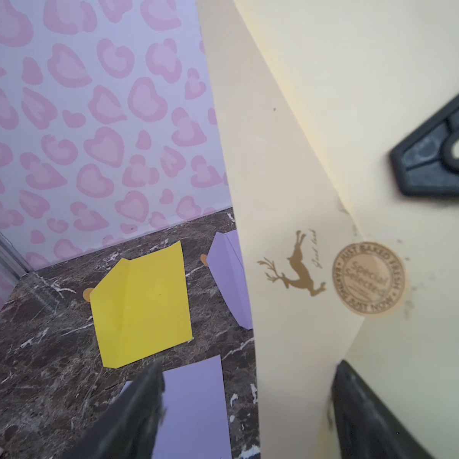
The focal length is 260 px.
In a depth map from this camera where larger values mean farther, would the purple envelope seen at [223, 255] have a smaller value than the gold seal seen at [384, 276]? no
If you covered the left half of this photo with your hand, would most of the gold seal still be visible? yes
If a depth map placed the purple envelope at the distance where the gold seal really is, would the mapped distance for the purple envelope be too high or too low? too low
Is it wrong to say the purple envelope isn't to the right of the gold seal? no
